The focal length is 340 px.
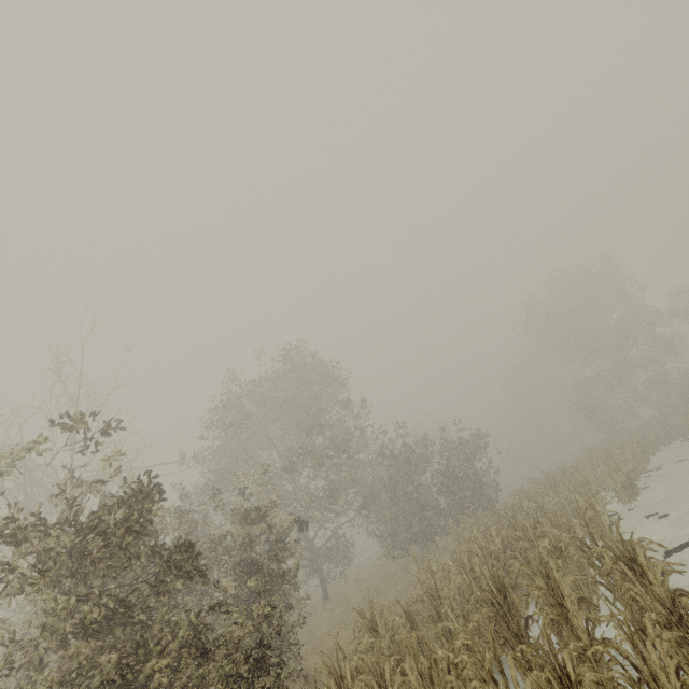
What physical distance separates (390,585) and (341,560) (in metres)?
6.60

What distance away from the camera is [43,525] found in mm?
5227

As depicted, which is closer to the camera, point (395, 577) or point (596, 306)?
point (395, 577)

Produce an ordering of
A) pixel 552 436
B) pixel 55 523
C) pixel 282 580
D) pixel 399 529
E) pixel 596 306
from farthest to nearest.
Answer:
pixel 552 436 → pixel 596 306 → pixel 399 529 → pixel 282 580 → pixel 55 523

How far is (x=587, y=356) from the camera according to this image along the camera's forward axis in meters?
33.9

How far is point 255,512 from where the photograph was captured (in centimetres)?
975

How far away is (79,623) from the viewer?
5055 mm

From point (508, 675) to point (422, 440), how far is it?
14.3 metres

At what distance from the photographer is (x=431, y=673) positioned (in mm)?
4324

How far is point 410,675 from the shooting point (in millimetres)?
4414

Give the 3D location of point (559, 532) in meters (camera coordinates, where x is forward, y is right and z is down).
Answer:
(8.31, 5.18, 4.53)

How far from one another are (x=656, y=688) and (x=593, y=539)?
3.30 m

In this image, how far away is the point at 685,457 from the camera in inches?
801

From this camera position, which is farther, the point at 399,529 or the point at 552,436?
the point at 552,436

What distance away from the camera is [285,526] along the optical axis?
10.3m

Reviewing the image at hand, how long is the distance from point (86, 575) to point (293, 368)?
1546cm

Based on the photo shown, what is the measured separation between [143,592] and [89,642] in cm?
84

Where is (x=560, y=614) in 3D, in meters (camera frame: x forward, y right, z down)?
(5.10, 3.19, 3.99)

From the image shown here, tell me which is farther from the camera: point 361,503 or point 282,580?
point 361,503

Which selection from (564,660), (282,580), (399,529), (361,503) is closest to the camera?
(564,660)
